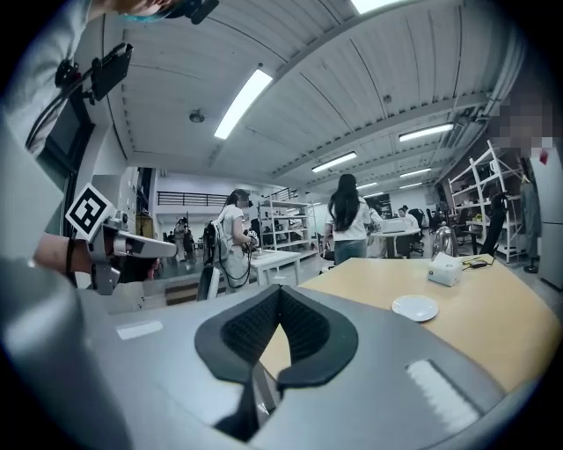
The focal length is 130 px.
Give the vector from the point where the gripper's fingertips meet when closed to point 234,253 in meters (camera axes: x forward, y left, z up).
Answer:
(1.087, 0.440, -0.258)

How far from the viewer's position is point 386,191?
439.7cm

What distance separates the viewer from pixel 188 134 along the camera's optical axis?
187.0 centimetres

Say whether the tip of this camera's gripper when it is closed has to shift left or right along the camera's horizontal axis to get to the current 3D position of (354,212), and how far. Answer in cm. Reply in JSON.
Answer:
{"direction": "right", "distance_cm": 72.1}

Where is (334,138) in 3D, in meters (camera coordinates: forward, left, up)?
(2.497, -1.141, 1.777)

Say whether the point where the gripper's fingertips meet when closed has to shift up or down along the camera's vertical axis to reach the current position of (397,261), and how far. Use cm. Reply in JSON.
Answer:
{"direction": "down", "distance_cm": 21.7}

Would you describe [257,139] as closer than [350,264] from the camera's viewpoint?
No

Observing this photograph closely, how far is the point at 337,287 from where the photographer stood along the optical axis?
0.57m

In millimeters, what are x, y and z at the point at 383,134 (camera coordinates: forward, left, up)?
(2231, -2284, 1920)

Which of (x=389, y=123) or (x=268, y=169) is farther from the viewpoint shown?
(x=268, y=169)

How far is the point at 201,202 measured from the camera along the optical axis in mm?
7640

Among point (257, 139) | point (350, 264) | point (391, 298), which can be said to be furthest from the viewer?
point (257, 139)

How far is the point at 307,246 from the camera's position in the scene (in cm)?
485.9

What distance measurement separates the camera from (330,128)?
220.3 cm

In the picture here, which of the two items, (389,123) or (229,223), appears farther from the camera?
(389,123)

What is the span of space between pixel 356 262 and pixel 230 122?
6.828 feet

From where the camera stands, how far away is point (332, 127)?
2.15 meters

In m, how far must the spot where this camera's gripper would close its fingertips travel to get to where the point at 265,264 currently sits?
1.19

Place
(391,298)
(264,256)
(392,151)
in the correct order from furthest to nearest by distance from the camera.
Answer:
(392,151) → (264,256) → (391,298)

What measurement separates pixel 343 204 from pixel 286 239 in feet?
11.13

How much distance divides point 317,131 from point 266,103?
116.9 cm

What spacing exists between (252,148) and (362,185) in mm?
4574

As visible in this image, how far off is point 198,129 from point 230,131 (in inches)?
32.07

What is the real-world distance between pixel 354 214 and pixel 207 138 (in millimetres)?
2749

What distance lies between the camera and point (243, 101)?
1.15m

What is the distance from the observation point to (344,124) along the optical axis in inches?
80.85

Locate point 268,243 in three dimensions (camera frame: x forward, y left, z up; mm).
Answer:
(3968, 397, -679)
